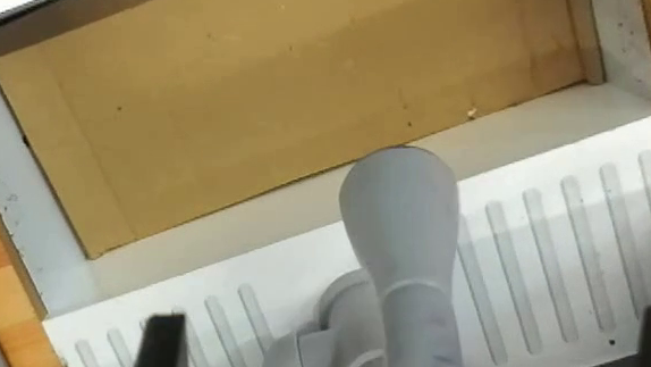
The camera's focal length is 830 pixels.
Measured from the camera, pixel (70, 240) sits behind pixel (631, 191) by three inches.
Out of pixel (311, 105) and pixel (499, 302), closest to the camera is pixel (499, 302).
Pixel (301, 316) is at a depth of seventeen inches.
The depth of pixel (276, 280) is seventeen inches.
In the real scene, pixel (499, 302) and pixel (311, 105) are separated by six inches, point to point.
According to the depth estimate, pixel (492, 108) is nineteen inches from the camera.
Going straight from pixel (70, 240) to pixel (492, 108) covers ten inches.
